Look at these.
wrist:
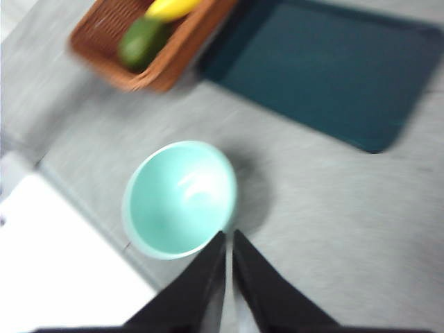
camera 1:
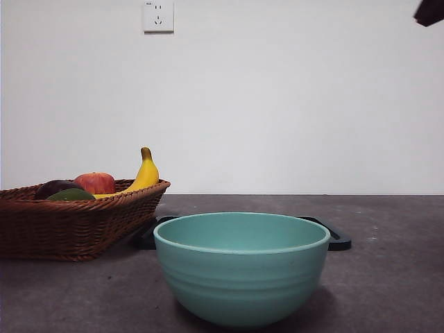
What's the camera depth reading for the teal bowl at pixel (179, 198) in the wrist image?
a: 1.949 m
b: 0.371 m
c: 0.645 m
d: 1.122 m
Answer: b: 0.371 m
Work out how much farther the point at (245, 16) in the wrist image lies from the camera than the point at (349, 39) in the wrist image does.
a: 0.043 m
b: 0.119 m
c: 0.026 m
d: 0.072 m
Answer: d: 0.072 m
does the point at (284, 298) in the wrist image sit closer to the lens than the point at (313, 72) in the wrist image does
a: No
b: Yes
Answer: b: Yes
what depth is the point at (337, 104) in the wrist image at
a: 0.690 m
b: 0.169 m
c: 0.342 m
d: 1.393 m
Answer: c: 0.342 m
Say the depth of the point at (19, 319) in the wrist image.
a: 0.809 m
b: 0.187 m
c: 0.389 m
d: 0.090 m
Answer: c: 0.389 m
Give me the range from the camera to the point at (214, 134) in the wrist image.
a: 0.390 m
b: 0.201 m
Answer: a: 0.390 m
